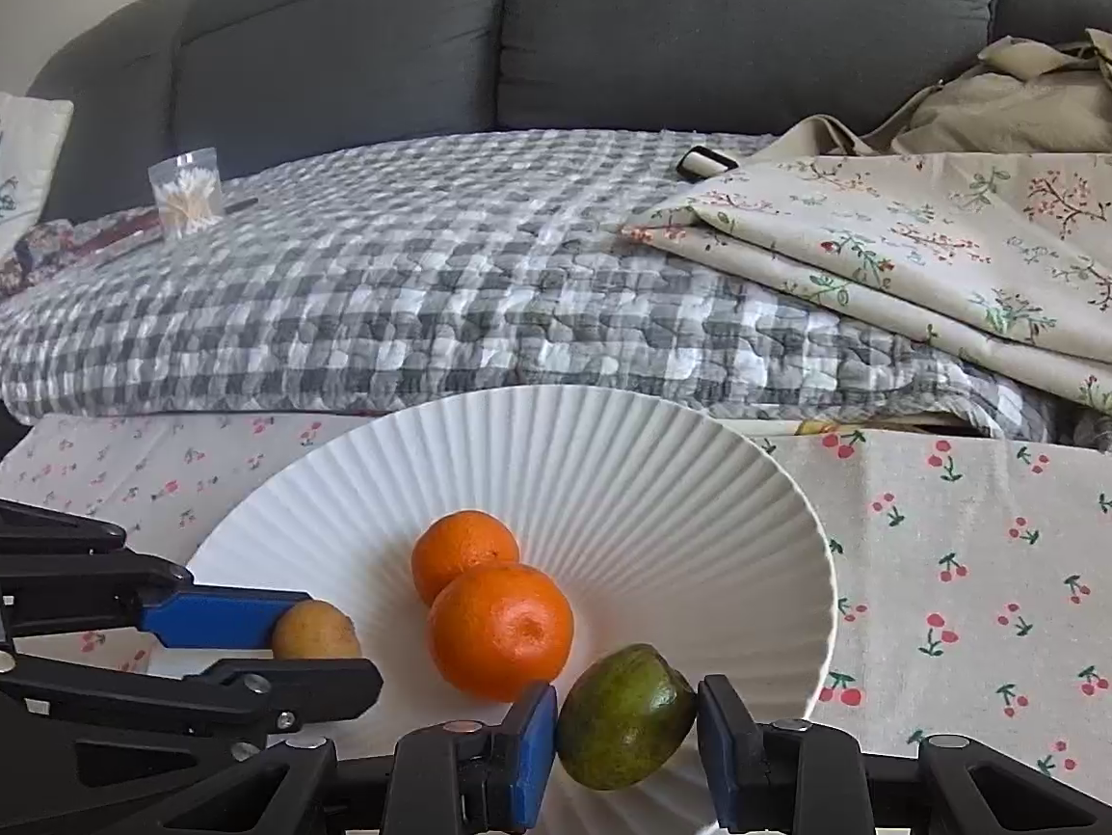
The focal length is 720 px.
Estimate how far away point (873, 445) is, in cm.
27.4
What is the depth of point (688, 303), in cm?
33.5
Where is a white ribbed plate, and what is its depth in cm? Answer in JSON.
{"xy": [674, 536], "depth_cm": 24.0}
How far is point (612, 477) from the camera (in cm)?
26.2
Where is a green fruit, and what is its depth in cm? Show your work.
Pixel: (630, 710)
Edges: (568, 773), (673, 669)
Apparent size = √((673 - 568)² + (773 - 669)²) = 148 px
Physical size ≈ 2.9 cm
Depth = focal length × physical size / apparent size = 720 × 2.9 / 148 = 14.1 cm
